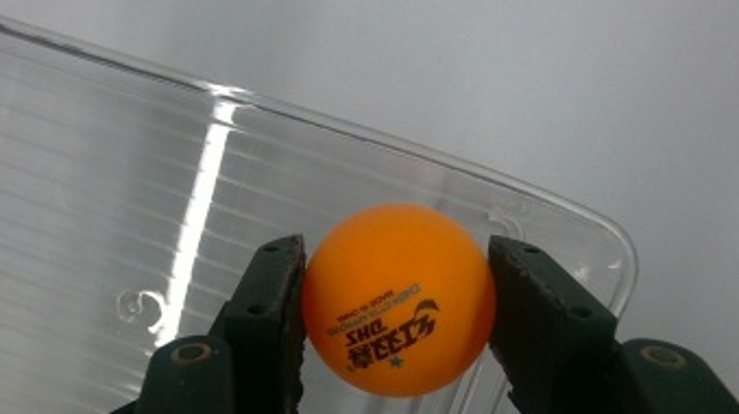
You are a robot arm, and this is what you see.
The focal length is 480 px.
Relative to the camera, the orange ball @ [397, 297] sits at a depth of 7 cm.
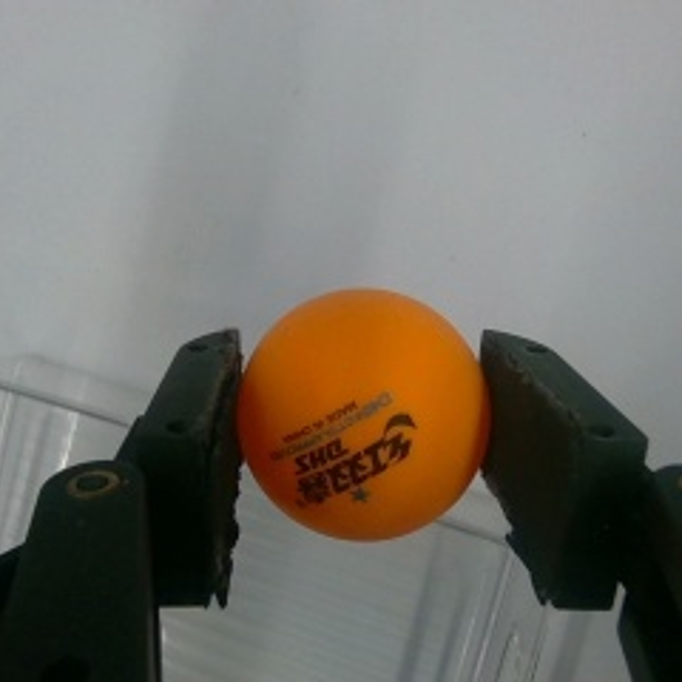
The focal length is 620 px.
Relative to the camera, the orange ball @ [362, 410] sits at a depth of 7 cm.
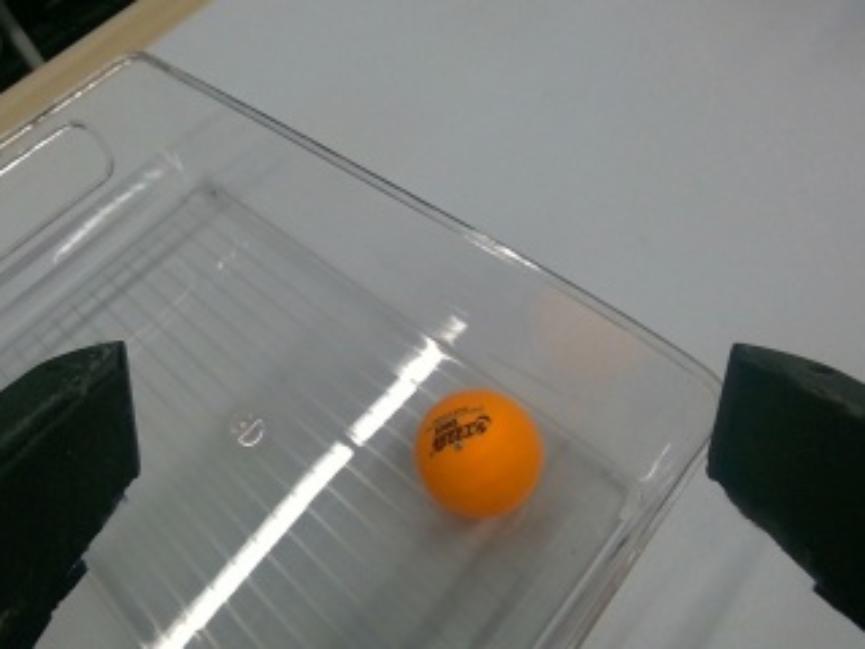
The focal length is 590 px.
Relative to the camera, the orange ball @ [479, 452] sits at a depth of 17 cm.
